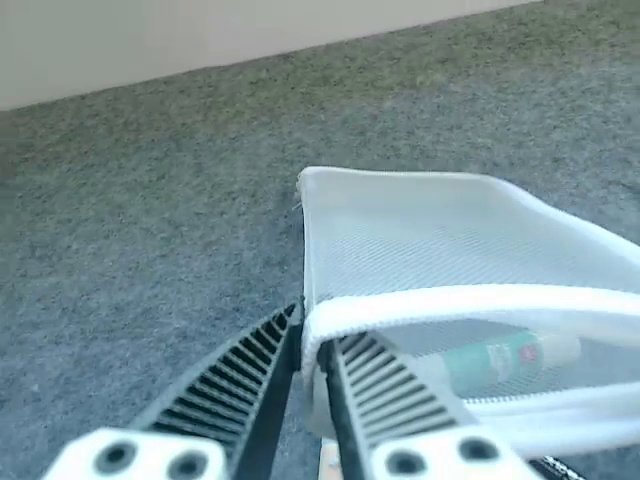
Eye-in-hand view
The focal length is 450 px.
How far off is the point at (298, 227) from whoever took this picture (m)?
0.314 m
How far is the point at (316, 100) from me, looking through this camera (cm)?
40.3 cm
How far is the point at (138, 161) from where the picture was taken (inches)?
15.6 in
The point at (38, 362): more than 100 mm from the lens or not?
yes
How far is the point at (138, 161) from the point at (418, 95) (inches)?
9.8 in
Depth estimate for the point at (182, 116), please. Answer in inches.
16.8 in
